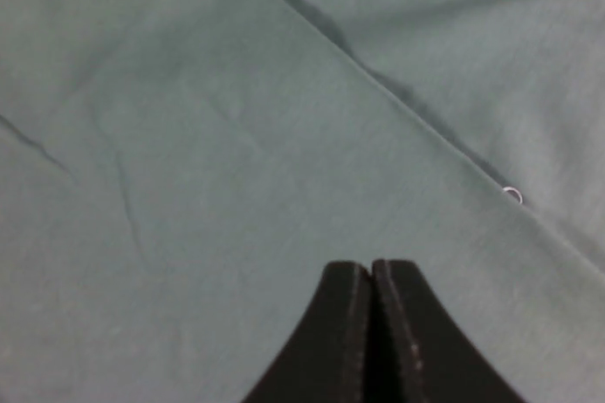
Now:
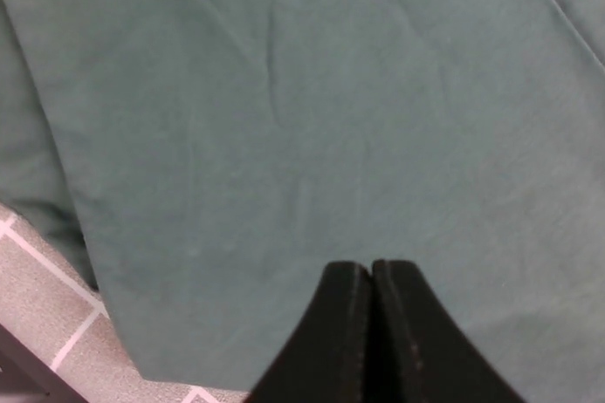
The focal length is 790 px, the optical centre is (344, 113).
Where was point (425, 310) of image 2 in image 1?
on the gripper
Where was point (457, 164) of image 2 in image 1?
hidden
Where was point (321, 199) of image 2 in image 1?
[206, 339]
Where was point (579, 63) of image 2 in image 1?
[430, 147]
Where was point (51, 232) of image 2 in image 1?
out of view
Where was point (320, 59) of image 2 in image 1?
[177, 198]
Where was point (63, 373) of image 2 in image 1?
out of view
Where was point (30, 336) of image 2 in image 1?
out of view
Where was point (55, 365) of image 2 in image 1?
out of view
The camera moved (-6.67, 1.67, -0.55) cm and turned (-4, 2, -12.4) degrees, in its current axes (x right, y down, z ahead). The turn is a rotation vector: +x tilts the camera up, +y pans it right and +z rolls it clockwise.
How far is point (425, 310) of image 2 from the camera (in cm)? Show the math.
Match in image 1: it moves with the camera, so can't triangulate
Depth by eye: about 9.7 cm
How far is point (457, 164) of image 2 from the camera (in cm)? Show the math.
Match in image 1: hidden, so can't triangulate
Depth by eye: about 29.7 cm
